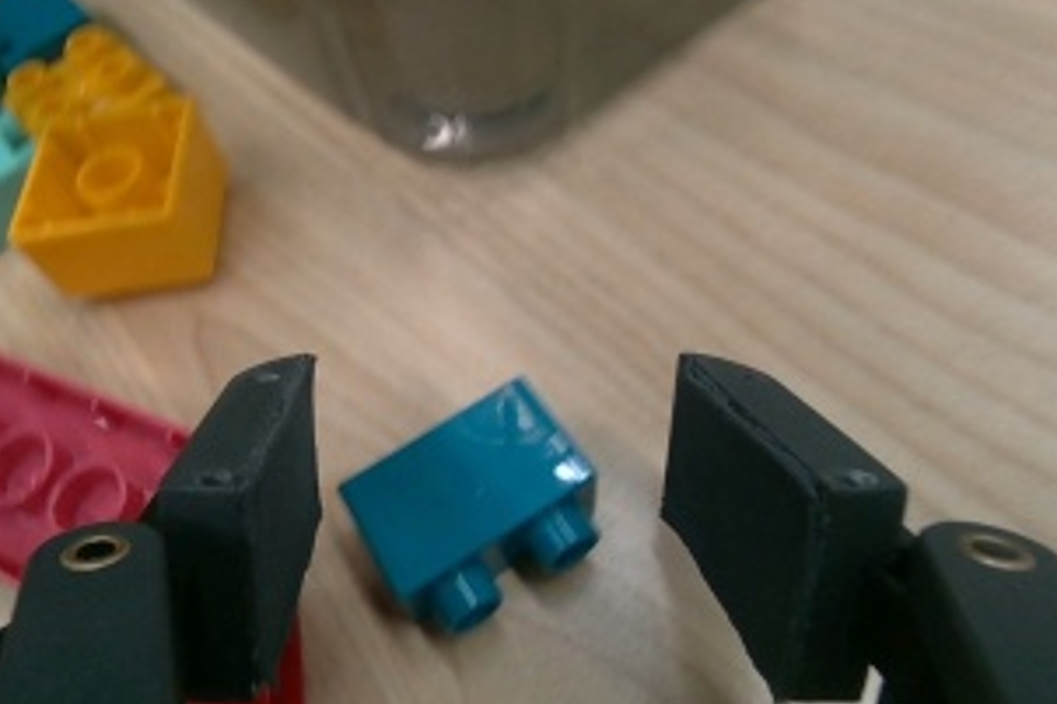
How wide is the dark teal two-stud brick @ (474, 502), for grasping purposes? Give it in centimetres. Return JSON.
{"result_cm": 2.1}
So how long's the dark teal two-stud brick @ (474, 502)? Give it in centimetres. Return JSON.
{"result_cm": 3.2}
